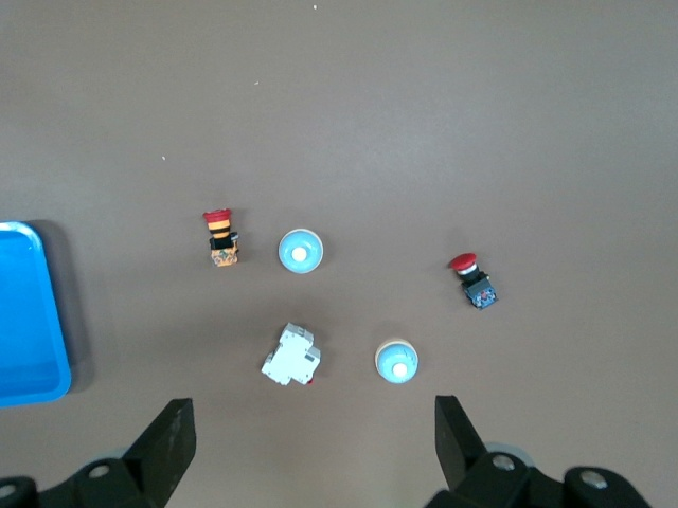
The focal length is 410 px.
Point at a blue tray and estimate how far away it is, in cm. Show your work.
Position in the image: (42, 372)
Endpoints: (36, 231), (36, 402)
Size in the image = 402 - 231 = 171 px
Actual size ≈ 25.1 cm
Distance from the camera = focal length · actual size / size in the image = 410 · 25.1 / 171 = 60.2 cm
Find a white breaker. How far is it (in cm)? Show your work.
Position in the image: (291, 357)
Endpoints: (281, 384), (308, 330)
Size in the image = √((308 - 281)² + (384 - 330)²) = 60 px
Actual size ≈ 8.6 cm
Distance from the camera = focal length · actual size / size in the image = 410 · 8.6 / 60 = 58.8 cm
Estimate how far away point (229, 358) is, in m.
0.620
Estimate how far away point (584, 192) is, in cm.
59.5
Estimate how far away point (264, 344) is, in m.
0.619
